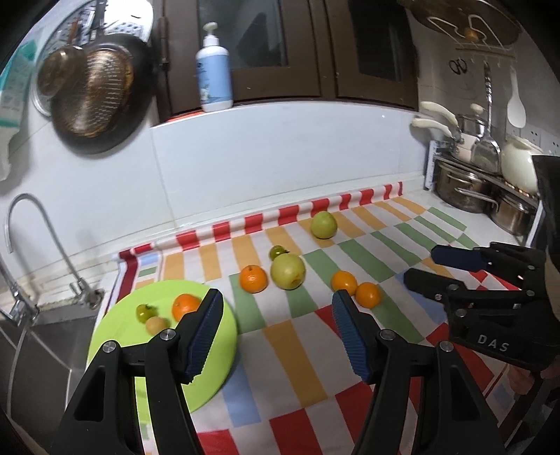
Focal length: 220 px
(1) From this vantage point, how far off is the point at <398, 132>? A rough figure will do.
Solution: approximately 46 centimeters
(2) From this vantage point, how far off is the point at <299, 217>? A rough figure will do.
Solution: approximately 46 centimeters
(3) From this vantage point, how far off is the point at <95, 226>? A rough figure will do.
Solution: approximately 33 centimeters
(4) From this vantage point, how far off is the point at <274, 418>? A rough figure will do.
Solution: approximately 15 centimeters
